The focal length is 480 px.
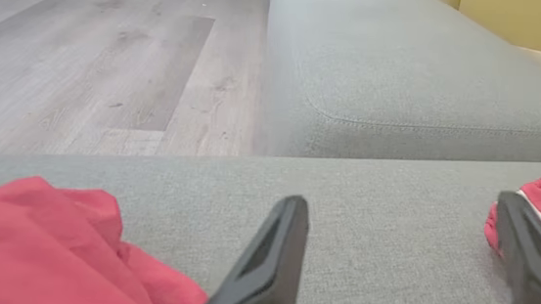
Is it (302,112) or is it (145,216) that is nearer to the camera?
(145,216)

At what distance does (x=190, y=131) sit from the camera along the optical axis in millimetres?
1308

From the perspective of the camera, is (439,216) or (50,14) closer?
(439,216)

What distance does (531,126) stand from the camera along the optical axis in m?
0.627

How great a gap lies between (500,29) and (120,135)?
3.367 feet

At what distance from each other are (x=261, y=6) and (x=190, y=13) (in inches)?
17.77

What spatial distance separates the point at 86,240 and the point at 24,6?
2328 millimetres

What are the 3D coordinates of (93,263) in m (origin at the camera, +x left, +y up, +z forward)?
(0.075, -0.049, 0.232)

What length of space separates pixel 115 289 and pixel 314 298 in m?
0.102

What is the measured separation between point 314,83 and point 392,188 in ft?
1.149

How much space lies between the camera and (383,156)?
617mm

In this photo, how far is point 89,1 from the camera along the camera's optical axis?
2445 mm

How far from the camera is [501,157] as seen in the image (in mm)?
621

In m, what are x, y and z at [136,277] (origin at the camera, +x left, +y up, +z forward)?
(0.060, -0.058, 0.241)

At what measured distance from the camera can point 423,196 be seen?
369 mm

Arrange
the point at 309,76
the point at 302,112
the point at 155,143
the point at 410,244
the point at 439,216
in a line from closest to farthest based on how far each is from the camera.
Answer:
the point at 410,244 → the point at 439,216 → the point at 302,112 → the point at 309,76 → the point at 155,143

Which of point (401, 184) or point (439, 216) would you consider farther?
point (401, 184)

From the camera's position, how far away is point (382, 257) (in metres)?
0.298

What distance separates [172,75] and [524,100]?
120.8cm

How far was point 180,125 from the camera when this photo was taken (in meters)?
1.337

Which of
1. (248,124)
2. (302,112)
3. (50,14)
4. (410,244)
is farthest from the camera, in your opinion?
(50,14)

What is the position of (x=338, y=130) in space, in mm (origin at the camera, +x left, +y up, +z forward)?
(-88, 28, 622)

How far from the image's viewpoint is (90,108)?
1407 mm
